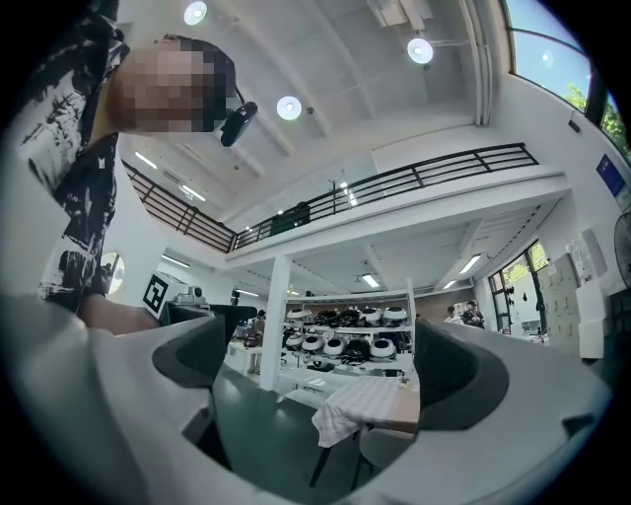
Checking point x=393, y=223 against point x=312, y=230, the farther from the camera turns out to be point x=312, y=230.
Of point x=398, y=327 and point x=329, y=241, the camera is closer to point x=398, y=327.
Along the camera's viewing axis, point x=396, y=130 is 2.9 m out.
The distance between the lens and point x=318, y=375 is 2.1 m.
Point x=409, y=252 appears at a camera distance of 3.0 m.
From point x=318, y=375 to point x=396, y=130 it is 5.6 m.
